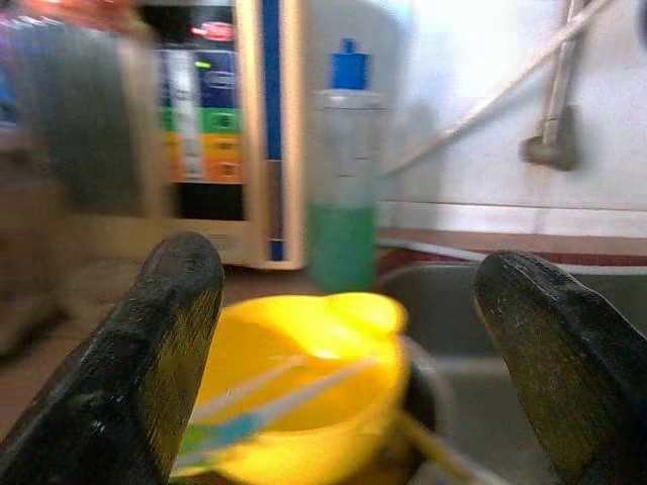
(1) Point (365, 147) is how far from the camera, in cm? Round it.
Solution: about 33 cm
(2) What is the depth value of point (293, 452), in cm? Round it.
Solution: about 16 cm
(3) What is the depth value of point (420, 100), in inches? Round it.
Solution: about 19 in
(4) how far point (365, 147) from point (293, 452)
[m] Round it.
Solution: about 0.24 m
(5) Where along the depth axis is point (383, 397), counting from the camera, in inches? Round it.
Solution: about 7 in
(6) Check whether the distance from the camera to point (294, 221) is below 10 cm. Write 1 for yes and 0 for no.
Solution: 0
